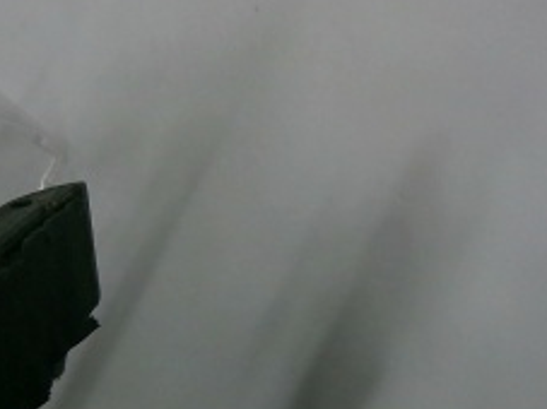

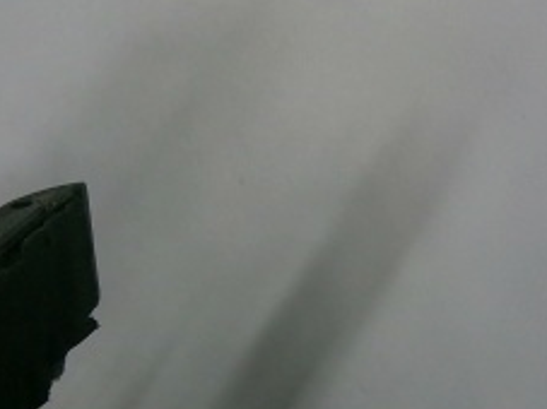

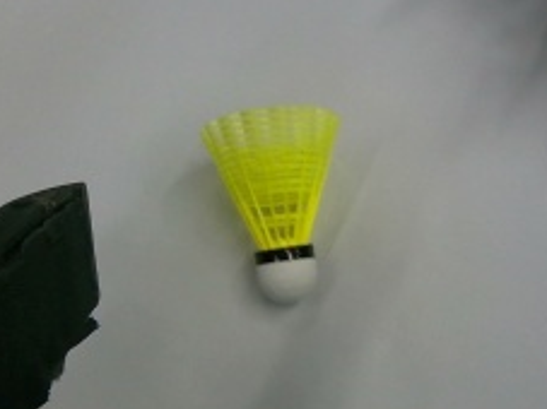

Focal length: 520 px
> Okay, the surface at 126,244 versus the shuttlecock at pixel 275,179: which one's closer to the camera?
shuttlecock at pixel 275,179
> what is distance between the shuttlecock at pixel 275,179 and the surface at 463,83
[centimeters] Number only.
13.9
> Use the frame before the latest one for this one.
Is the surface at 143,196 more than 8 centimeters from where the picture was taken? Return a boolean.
True
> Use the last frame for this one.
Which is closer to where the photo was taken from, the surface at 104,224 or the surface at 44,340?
surface at 44,340
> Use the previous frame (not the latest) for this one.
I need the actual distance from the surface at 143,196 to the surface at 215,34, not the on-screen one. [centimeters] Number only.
6.6
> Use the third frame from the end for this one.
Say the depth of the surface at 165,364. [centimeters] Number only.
16.1
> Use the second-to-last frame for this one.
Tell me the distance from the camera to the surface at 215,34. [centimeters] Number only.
19.6
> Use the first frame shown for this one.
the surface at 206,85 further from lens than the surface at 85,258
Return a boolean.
True
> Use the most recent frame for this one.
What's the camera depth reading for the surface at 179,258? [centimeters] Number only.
25.1
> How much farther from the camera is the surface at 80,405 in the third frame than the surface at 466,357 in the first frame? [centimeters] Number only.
6.4
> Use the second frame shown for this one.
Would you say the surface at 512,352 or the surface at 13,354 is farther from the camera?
surface at 512,352
